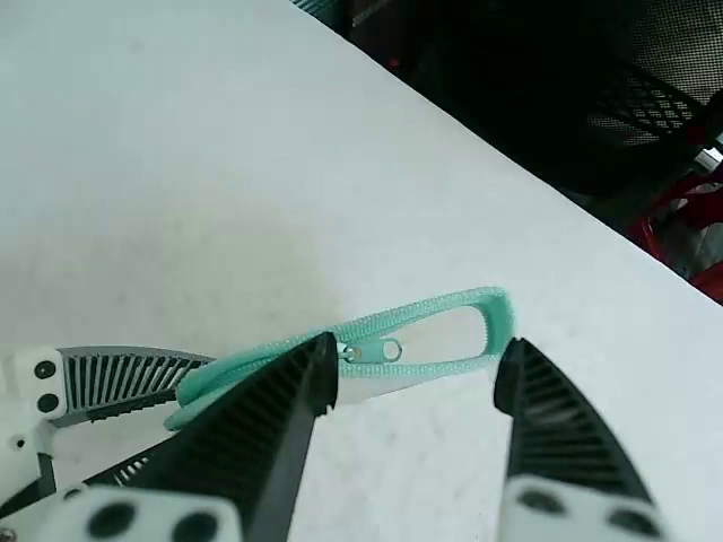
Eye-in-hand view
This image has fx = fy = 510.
Q: Is point (530, 391) less than 200 millimeters away from where the picture was taken? Format: JSON
A: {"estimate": true}
Q: Does point (438, 286) appear deeper in the image than point (58, 281)? Format: JSON
A: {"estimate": true}
Q: the camera and point (389, 408) more than 160 millimeters apart? Format: JSON
A: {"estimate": true}
Q: Depth of point (467, 438) from the viewer? Measure in mm. Format: JSON
A: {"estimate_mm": 378}
